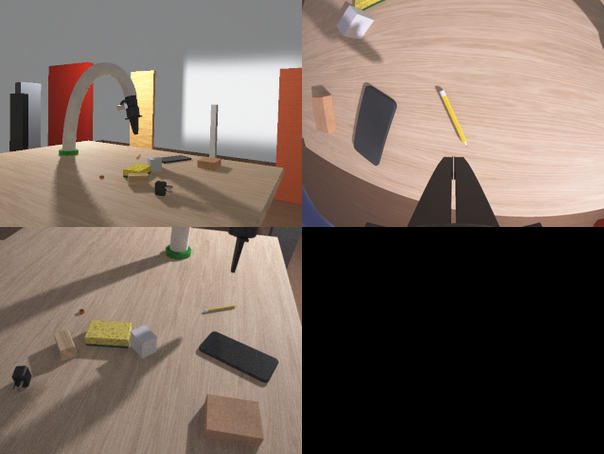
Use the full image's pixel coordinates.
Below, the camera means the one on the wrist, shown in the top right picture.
- Need the farther of the block seen at (354, 22) and the phone seen at (374, 124) from the camera.
Options: the phone | the block
- the phone
- Need the farther of the pencil seen at (453, 117) and the point at (327, 151) from the camera.
Options: the point at (327, 151) | the pencil seen at (453, 117)
- the point at (327, 151)
- Need the farther of the box seen at (324, 113) and the point at (365, 26) from the camera.
Options: the point at (365, 26) | the box seen at (324, 113)
- the box seen at (324, 113)
- Need the farther of the point at (394, 108) and the point at (496, 82) from the camera.
Options: the point at (394, 108) | the point at (496, 82)
- the point at (394, 108)
- How far into the scene is the point at (428, 35), counting from the camera?
Options: 410 millimetres | 209 millimetres
- 209 millimetres
- What is the Euclidean distance between the block seen at (354, 22) and the phone seen at (374, 124)?
Options: 188 millimetres | 97 millimetres
- 188 millimetres
- how far the pencil seen at (453, 117) from the point at (496, 82)
Options: 141 millimetres | 251 millimetres | 446 millimetres | 79 millimetres
- 79 millimetres
- Any idea how far the box seen at (324, 113) is from the point at (365, 26)?
Options: 219 millimetres | 365 millimetres
- 219 millimetres
